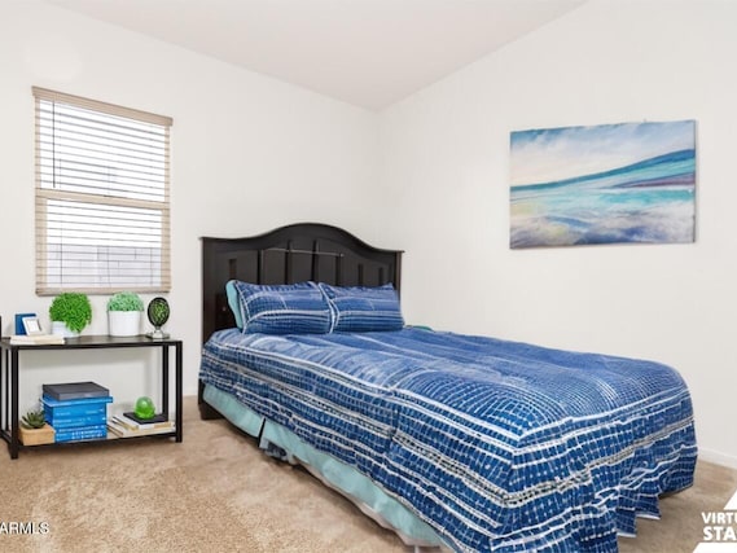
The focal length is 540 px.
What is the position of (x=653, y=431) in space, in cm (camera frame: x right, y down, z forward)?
(100, 55, 188)

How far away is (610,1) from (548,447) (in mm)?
2760

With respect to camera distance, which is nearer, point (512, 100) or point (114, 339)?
point (114, 339)

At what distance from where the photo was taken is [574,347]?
3270 mm

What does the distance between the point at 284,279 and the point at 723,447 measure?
2855 millimetres

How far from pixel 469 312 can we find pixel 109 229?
8.21 ft

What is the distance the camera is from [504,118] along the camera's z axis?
3.72m

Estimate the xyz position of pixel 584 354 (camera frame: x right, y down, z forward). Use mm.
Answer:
(965, 347, 2391)

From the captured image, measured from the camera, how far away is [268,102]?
4.11 m

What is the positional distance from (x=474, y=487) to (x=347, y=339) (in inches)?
64.6

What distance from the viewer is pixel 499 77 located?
3745 mm

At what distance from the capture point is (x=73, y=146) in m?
3.25

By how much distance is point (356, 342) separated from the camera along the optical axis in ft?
9.50

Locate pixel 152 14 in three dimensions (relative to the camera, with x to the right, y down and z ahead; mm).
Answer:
(-1310, -1585, 3264)

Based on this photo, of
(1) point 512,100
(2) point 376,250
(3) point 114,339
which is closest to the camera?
(3) point 114,339

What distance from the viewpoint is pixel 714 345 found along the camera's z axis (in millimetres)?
2700

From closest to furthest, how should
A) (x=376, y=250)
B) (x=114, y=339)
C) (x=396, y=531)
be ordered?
(x=396, y=531)
(x=114, y=339)
(x=376, y=250)

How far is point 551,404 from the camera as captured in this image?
1563 mm

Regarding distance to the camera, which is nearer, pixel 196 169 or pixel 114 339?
pixel 114 339

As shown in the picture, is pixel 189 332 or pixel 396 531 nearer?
pixel 396 531

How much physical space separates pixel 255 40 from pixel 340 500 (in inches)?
115

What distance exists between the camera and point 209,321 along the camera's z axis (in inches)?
144

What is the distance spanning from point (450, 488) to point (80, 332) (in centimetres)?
241
